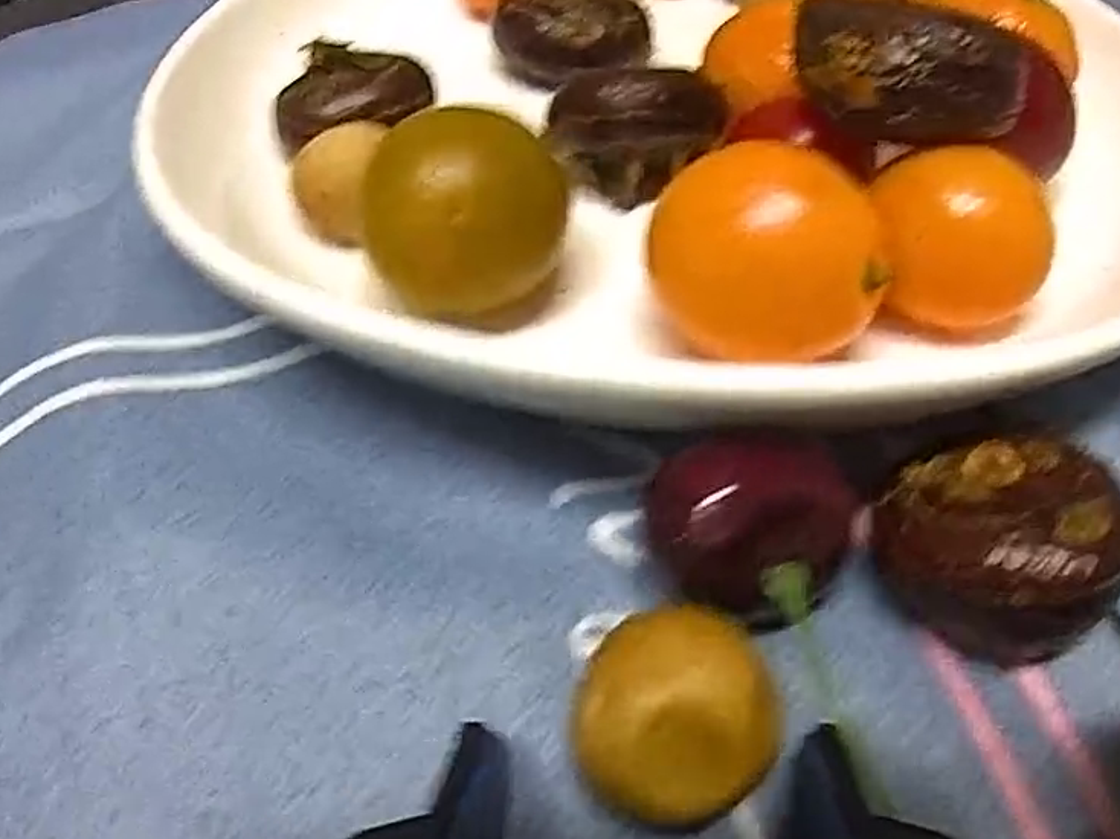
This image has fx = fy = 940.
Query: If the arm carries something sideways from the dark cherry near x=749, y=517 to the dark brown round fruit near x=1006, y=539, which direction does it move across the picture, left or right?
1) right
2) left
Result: 1
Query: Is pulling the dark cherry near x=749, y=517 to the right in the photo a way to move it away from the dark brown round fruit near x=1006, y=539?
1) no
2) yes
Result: 1
